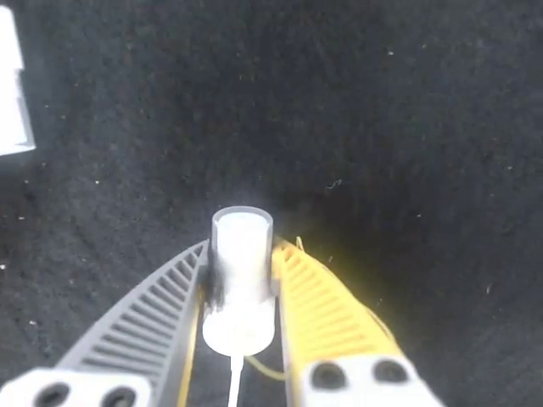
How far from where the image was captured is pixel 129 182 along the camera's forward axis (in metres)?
0.14

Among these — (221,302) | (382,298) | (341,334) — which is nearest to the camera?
(341,334)

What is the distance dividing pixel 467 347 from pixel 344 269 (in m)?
0.05

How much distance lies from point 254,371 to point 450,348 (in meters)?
0.07

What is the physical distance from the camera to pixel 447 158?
0.13m

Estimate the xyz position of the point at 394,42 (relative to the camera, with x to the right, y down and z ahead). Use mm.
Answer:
(44, -52, 128)

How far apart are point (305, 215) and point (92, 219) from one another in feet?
0.26

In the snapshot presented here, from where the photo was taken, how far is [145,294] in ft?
0.33

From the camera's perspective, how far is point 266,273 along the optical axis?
0.12 meters

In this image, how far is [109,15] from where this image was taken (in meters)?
0.13

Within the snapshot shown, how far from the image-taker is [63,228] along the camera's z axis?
0.15 m

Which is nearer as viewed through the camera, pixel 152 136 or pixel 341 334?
pixel 341 334

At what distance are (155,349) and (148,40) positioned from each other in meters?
0.10

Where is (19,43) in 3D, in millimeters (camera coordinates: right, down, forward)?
(-85, -55, 135)

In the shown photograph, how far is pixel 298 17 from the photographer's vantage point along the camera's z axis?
129 mm

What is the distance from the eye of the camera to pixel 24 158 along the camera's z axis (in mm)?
143

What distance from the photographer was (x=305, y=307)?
100mm

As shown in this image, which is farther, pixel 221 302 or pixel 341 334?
pixel 221 302

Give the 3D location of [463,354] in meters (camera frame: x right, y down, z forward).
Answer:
(0.074, 0.058, 0.143)

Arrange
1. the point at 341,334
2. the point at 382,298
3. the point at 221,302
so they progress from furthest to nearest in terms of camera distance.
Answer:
1. the point at 382,298
2. the point at 221,302
3. the point at 341,334

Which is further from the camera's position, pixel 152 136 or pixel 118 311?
pixel 152 136

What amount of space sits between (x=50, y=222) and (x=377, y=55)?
0.13m
